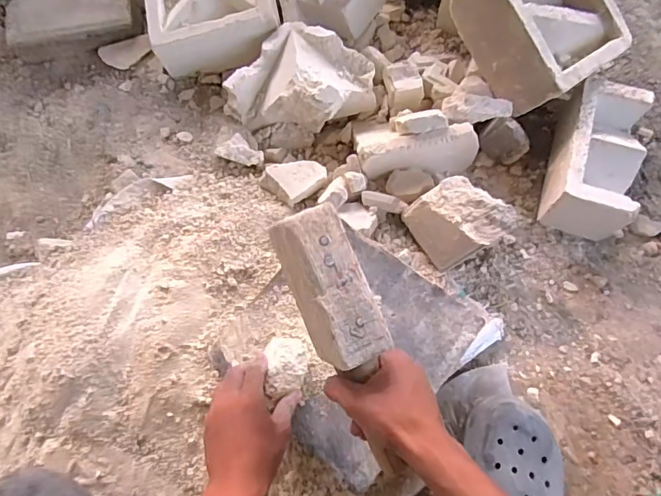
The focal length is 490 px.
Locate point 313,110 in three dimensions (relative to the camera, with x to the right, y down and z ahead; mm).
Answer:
(-25, -198, 706)

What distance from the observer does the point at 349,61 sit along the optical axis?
2.415 feet

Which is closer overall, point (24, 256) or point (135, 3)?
point (24, 256)

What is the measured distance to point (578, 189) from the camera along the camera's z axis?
2.094 ft

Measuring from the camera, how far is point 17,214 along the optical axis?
75.1cm

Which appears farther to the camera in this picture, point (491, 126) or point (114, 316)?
point (491, 126)

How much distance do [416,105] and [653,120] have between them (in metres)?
0.367

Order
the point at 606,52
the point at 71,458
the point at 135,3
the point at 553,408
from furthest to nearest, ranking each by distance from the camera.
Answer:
the point at 135,3, the point at 606,52, the point at 553,408, the point at 71,458

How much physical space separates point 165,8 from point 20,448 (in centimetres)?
65.5

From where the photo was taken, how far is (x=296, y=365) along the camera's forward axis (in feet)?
1.837

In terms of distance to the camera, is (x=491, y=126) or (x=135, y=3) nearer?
(x=491, y=126)

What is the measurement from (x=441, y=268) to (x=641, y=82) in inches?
18.18

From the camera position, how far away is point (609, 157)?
2.194ft

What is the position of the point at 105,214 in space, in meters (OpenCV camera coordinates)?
(-0.324, -0.048, 0.707)

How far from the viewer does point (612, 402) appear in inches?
24.55

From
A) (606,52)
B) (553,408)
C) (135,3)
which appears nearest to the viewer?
(553,408)

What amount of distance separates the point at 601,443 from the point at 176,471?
51.6cm

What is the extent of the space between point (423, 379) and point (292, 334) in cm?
20.8

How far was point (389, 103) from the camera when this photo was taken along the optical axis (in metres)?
0.759

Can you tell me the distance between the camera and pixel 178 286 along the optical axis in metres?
0.617

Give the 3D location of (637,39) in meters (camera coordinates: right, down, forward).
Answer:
(0.511, -0.347, 0.817)

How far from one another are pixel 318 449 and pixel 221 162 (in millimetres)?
437

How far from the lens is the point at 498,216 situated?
0.630m
